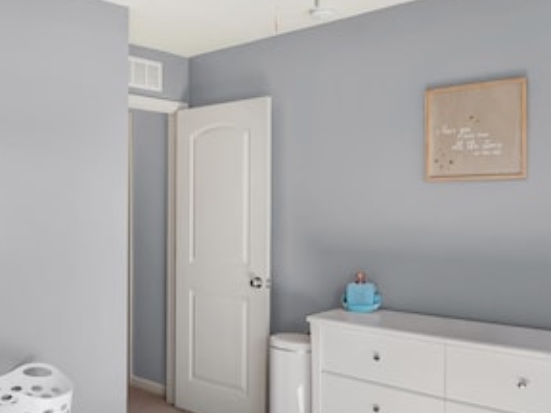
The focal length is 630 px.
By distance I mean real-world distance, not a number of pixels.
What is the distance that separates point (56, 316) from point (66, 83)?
1175mm

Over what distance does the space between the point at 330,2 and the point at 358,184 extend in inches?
40.0

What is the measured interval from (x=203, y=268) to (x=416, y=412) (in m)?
1.73

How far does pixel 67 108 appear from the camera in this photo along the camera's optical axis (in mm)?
3061

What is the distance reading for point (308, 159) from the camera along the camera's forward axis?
13.0 ft

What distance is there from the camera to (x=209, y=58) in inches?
174

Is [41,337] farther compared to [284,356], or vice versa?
[284,356]

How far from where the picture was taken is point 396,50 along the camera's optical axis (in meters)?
3.65

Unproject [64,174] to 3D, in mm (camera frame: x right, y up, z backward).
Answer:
(-1060, 160, -3043)

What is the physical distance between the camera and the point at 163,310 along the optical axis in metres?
4.63

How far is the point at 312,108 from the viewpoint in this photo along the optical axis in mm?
3953

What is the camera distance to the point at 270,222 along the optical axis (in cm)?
407

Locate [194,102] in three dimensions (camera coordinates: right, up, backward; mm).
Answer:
(-590, 744, -4497)

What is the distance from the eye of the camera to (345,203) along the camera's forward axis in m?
3.84

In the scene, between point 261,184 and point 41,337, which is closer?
point 41,337

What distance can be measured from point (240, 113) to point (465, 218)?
4.88 feet

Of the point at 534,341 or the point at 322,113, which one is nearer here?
the point at 534,341

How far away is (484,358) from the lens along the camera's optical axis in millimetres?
2890

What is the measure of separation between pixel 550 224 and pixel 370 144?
99 cm

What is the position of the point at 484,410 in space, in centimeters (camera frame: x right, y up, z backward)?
(85, -86, -290)

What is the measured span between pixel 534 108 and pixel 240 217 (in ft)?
5.69
